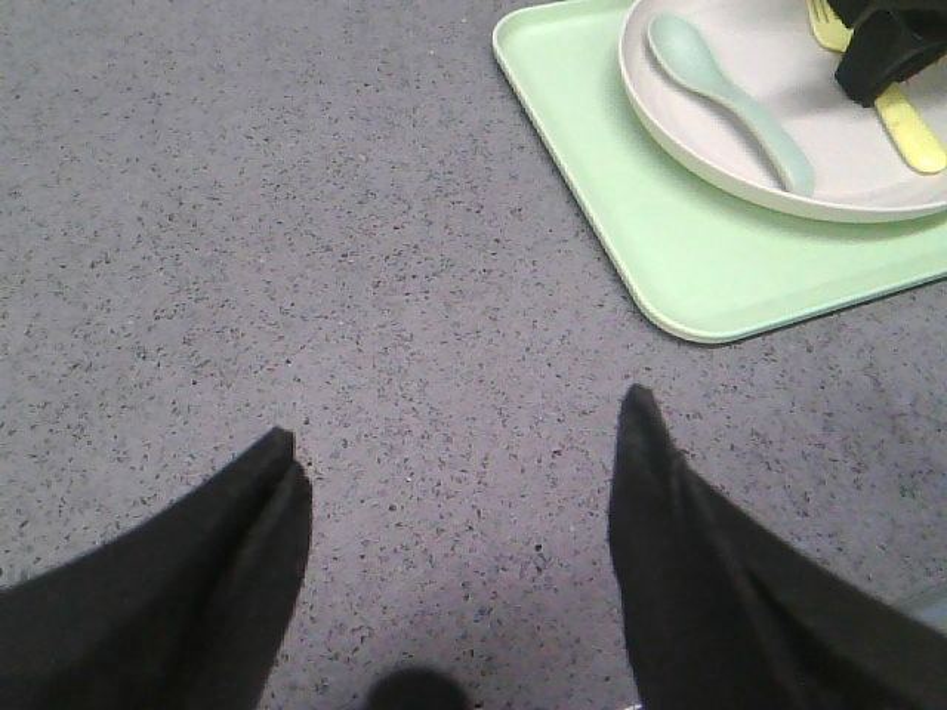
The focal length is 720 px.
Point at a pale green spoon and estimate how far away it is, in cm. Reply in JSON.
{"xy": [678, 45], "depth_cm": 43.3}
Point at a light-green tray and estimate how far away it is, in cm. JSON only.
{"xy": [721, 269], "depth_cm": 36.4}
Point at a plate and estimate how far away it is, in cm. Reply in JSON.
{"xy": [764, 45], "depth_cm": 46.5}
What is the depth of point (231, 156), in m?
0.403
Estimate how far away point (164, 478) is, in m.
0.295
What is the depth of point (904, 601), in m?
0.274
